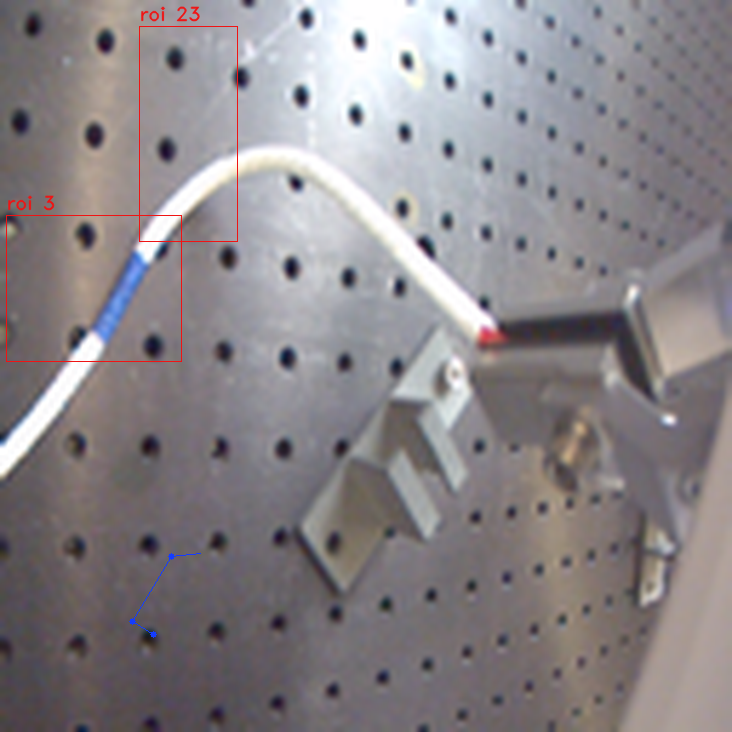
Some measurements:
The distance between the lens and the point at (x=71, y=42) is 16.7 cm.
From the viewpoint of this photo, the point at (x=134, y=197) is 18.2 cm away.
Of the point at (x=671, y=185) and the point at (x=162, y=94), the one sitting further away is the point at (x=671, y=185).
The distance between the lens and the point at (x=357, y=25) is 23.1 cm.
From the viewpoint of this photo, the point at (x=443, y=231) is 26.0 cm away.
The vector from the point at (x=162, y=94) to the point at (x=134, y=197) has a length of 2.9 cm.
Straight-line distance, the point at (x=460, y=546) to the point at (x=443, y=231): 10.7 cm.
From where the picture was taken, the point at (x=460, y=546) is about 27.1 cm away.
